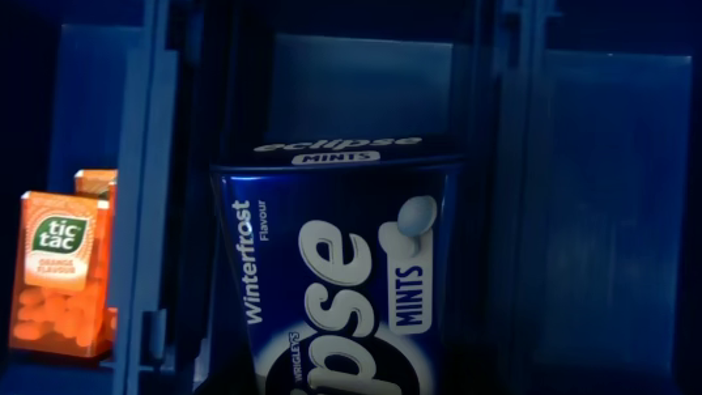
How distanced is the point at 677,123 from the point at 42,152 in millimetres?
264

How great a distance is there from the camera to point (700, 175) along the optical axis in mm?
166

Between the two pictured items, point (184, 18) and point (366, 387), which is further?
point (184, 18)

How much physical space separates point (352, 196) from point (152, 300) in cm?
7.2

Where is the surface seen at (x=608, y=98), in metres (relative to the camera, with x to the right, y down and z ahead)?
(0.110, -0.042, 0.179)

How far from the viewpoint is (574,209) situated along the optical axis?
0.590ft

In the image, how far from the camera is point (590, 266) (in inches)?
7.07

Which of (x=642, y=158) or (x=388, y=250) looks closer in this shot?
(x=388, y=250)

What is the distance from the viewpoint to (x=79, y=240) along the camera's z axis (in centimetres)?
16.1

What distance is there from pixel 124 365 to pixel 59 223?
80 mm

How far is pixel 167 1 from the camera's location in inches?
4.32

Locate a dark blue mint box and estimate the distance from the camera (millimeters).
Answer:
(341,306), 69 millimeters

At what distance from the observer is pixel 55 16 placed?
17.5 centimetres

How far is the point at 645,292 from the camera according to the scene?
177 millimetres

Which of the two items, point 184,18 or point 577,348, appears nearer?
point 184,18

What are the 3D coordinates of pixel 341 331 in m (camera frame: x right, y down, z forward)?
(-0.001, 0.022, 0.070)

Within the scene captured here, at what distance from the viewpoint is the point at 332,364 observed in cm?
7.0

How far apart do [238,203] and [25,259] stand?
0.468ft
